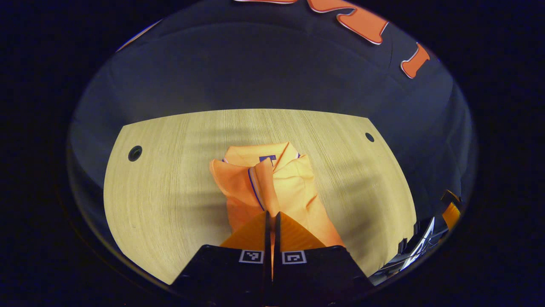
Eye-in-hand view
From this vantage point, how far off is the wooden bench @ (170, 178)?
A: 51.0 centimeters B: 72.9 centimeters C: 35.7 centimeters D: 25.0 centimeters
D: 25.0 centimeters
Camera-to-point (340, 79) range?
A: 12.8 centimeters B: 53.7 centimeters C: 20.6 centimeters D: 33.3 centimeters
D: 33.3 centimeters
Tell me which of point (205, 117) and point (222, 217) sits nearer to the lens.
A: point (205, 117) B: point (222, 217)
B: point (222, 217)
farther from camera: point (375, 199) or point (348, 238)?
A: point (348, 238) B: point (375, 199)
B: point (375, 199)
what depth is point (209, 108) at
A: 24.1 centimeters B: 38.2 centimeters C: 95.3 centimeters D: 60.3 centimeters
B: 38.2 centimeters
